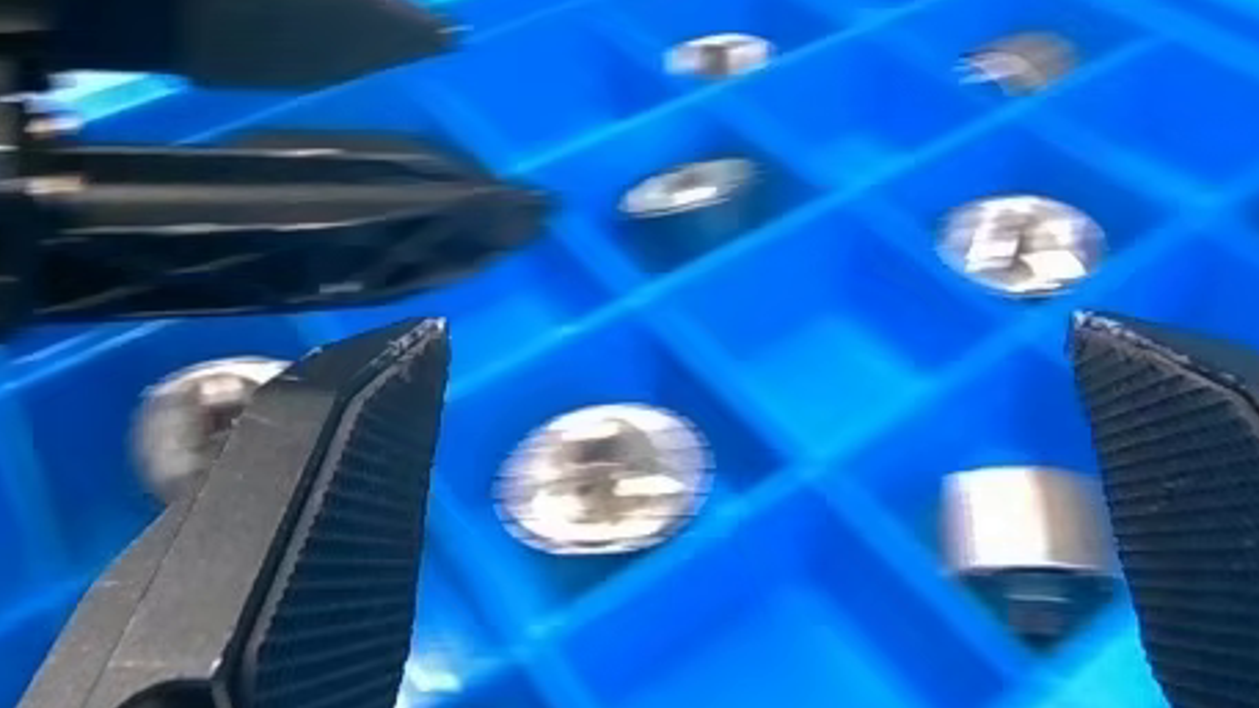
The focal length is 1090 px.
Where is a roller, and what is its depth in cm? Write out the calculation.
Position in the image: (599, 475)
Endpoints: (497, 479), (709, 479)
Size in pixels = 709 - 497 = 212 px
Physical size ≈ 4.0 cm
Distance from the camera = focal length * physical size / size in pixels = 1090 * 4.0 / 212 = 20.6 cm
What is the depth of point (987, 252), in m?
0.247
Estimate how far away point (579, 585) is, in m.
0.189
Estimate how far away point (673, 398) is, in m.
0.222
